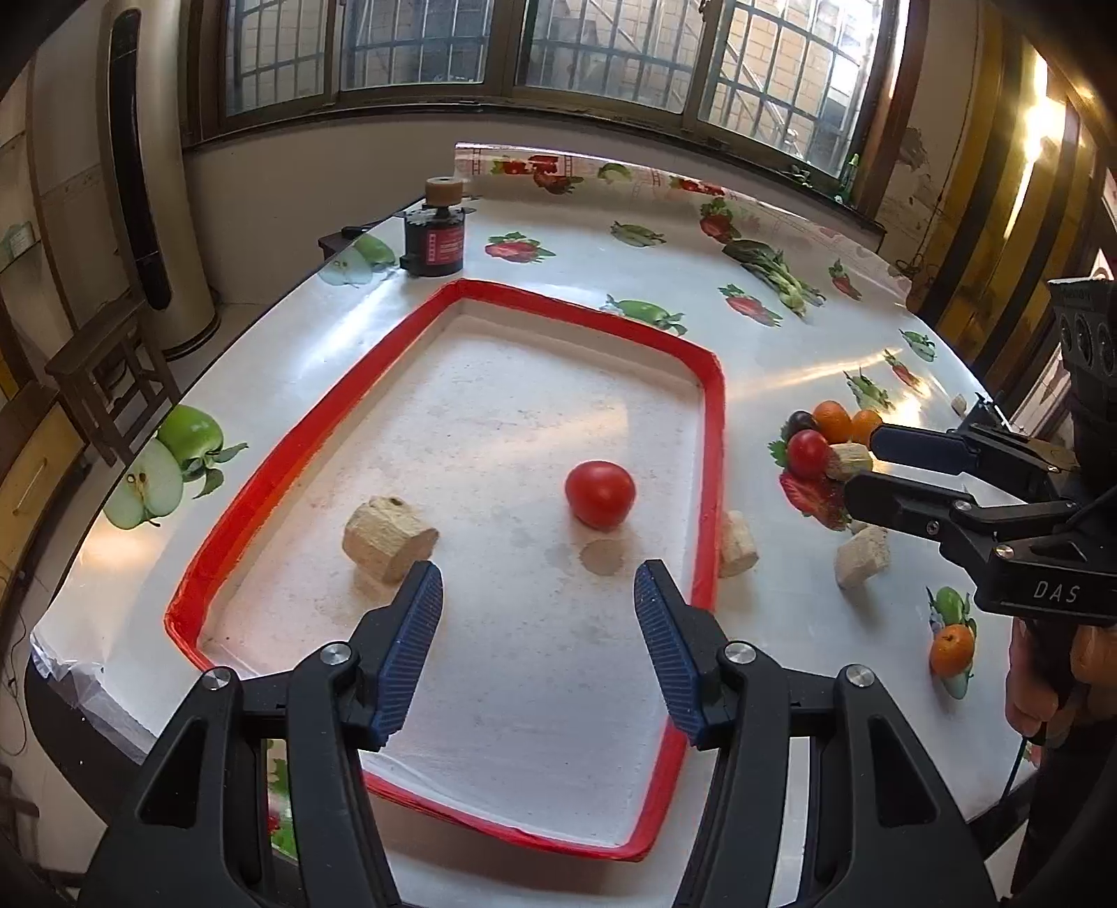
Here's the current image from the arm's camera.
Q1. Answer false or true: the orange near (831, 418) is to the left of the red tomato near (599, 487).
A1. False.

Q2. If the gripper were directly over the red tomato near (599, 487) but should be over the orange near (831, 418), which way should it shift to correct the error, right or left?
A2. Right.

